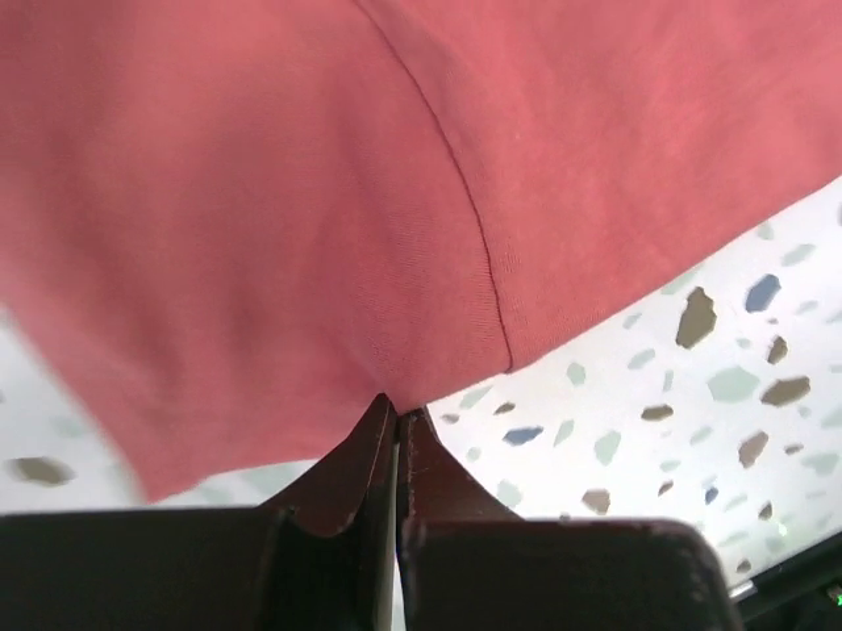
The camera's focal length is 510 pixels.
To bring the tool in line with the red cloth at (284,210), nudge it left.
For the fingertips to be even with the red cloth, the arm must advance 5.0 cm.
